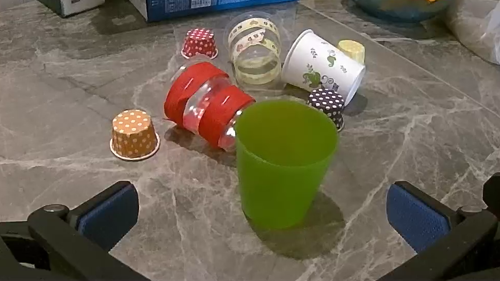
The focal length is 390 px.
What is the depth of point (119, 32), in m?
0.550
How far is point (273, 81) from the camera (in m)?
0.470
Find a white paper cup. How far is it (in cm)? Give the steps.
Pixel: (314, 62)
Edges: (289, 51), (358, 87)
Size in the image = √((358 - 289)² + (87 - 51)²) = 78 px
Physical size ≈ 8.7 cm
Distance from the camera = focal length · physical size / size in the image = 390 · 8.7 / 78 = 43.5 cm
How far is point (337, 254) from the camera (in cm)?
27.7
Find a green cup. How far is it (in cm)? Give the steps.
Pixel: (286, 141)
Edges: (286, 100), (286, 227)
Size in the image = 227 - 100 = 127 px
Physical size ≈ 9.9 cm
Distance from the camera = focal length · physical size / size in the image = 390 · 9.9 / 127 = 30.4 cm
